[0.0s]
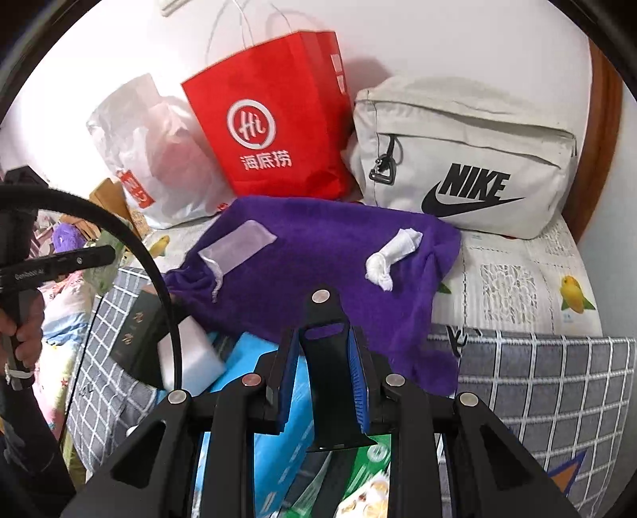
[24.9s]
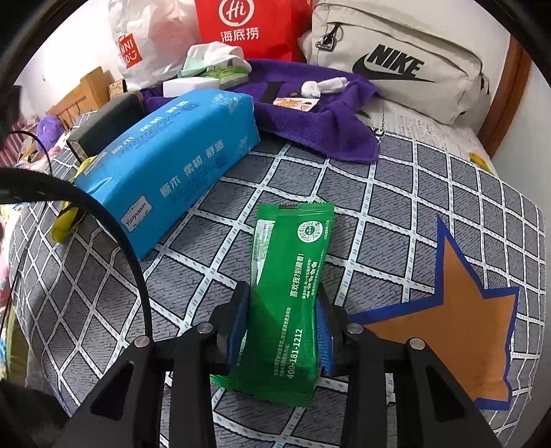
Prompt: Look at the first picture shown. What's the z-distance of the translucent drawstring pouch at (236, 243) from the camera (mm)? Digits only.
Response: 352

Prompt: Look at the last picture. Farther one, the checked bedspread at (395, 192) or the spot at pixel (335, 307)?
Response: checked bedspread at (395, 192)

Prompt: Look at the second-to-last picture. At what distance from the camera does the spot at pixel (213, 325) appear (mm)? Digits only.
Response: 264

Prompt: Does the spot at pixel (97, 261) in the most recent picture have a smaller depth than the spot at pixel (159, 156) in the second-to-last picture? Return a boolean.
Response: true

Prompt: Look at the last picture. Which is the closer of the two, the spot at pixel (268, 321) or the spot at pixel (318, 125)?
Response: spot at pixel (268, 321)

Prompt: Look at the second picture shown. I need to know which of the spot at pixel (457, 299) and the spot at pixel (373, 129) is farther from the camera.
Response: spot at pixel (373, 129)

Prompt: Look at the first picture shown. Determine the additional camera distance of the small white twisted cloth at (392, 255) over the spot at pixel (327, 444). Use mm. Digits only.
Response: 189

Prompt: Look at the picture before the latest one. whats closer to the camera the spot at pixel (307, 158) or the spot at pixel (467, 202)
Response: spot at pixel (467, 202)

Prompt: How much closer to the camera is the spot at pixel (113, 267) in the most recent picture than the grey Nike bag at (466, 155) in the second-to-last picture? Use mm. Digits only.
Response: 104

